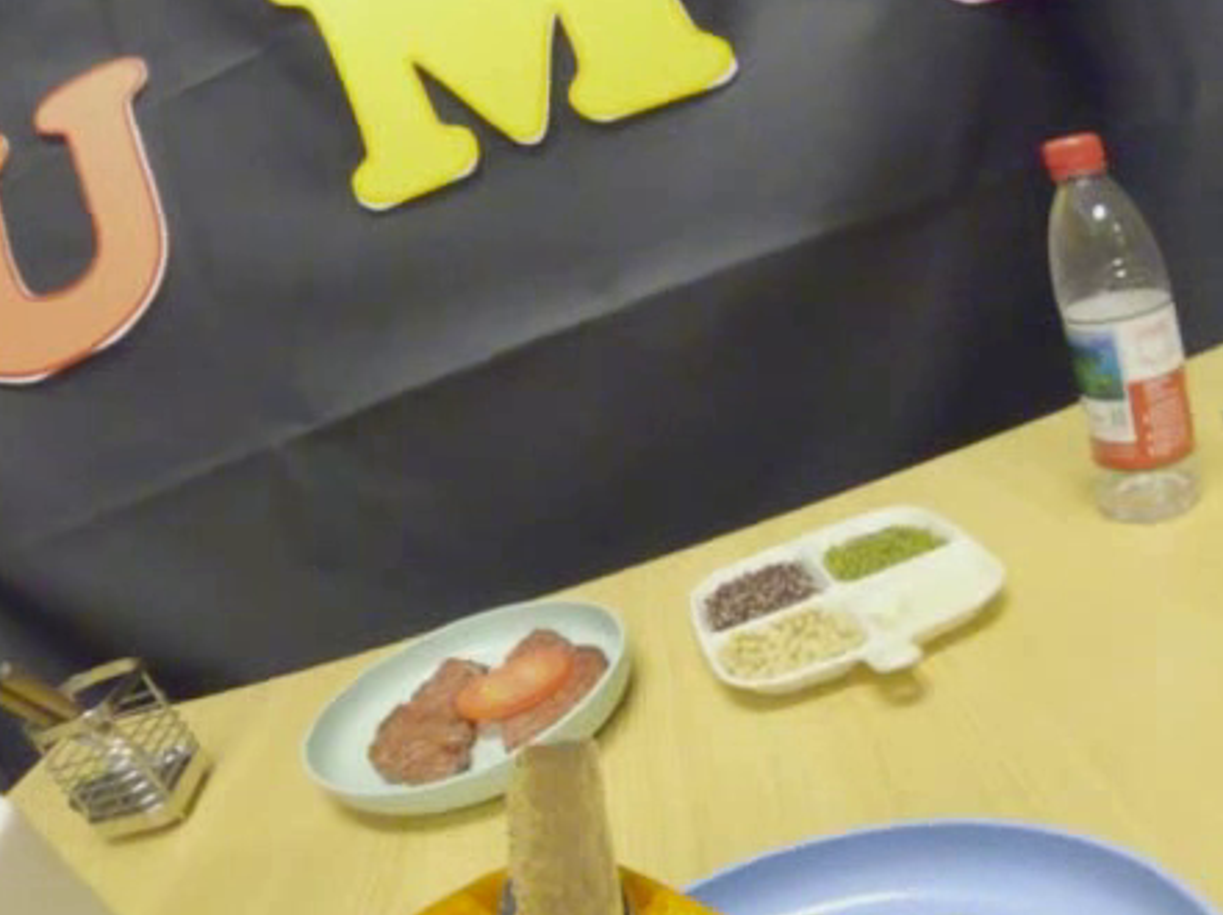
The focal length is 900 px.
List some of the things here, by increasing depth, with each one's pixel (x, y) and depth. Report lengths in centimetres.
- plastic bottle: [1110, 281]; 39.1 cm
- white divided dish: [894, 614]; 43.7 cm
- wire utensil basket: [126, 763]; 45.2 cm
- brown meat slice: [422, 741]; 46.3 cm
- white divided dish: [336, 750]; 47.7 cm

